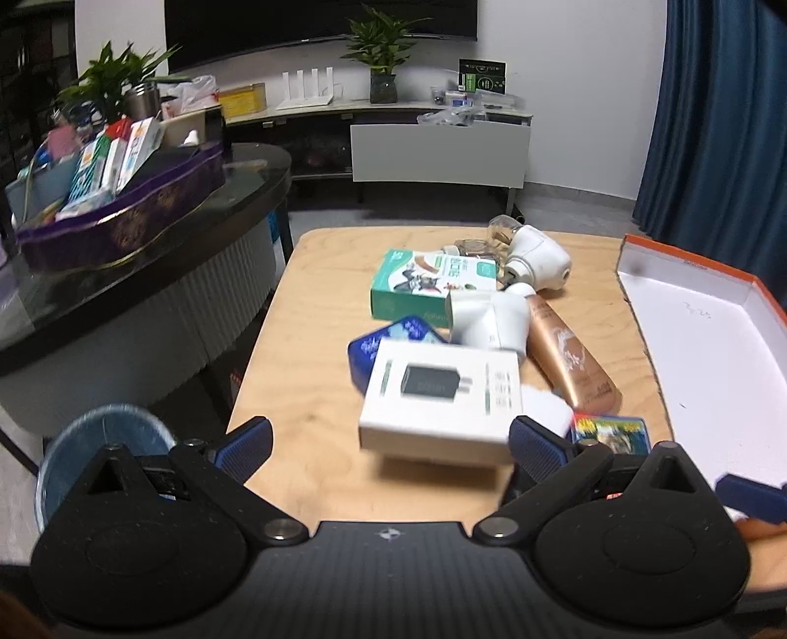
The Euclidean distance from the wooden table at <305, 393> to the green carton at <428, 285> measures 12.7 cm.
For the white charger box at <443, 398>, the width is 7.4 cm.
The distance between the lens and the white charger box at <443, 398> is 16.9 cm.
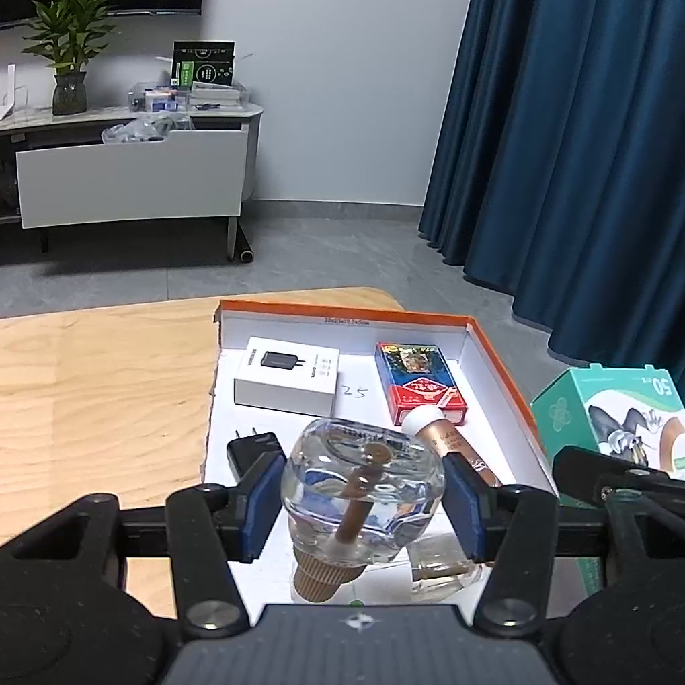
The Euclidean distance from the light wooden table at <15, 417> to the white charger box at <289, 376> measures 22.4 cm.
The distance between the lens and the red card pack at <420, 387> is 39.9 cm.
